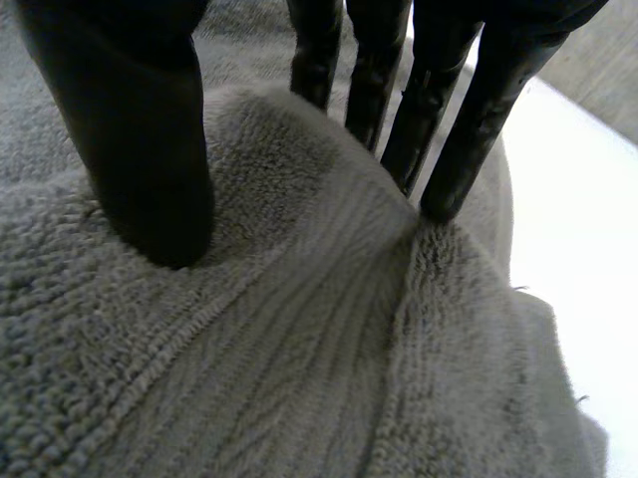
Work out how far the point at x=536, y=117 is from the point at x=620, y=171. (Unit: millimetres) 105 millimeters.
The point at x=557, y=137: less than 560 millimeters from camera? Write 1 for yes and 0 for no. 1
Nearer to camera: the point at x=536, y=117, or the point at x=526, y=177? The point at x=526, y=177.
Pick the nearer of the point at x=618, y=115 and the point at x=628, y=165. The point at x=628, y=165.
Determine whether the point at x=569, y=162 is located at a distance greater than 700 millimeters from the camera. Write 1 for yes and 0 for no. 0
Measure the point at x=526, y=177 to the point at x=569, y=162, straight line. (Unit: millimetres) 82 millimeters.
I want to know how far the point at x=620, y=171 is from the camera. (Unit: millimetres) 416 millimeters.
